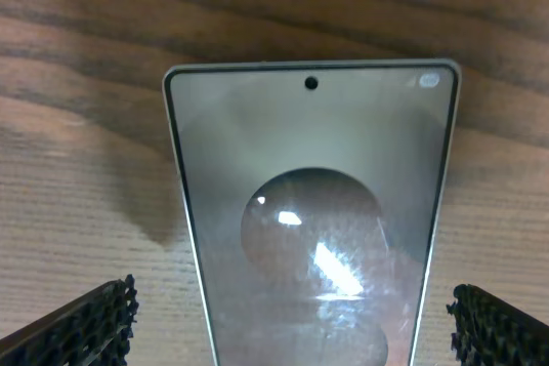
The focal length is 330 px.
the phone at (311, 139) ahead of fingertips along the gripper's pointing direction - 27 mm
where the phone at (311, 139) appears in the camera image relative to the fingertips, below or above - above
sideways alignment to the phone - right 4 mm
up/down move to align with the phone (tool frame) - up 40 mm
